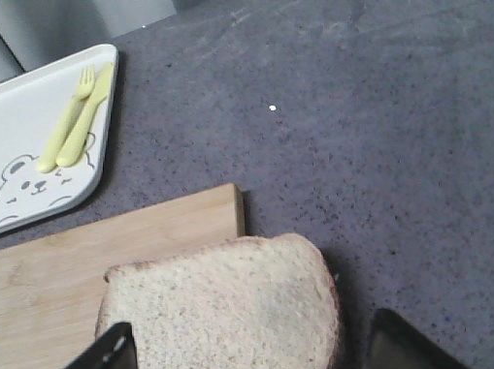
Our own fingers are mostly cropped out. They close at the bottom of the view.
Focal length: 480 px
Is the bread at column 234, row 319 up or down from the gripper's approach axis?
down
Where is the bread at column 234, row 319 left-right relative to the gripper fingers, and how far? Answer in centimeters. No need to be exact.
left: 1 cm
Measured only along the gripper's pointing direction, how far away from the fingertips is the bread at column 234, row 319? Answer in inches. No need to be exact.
4 in
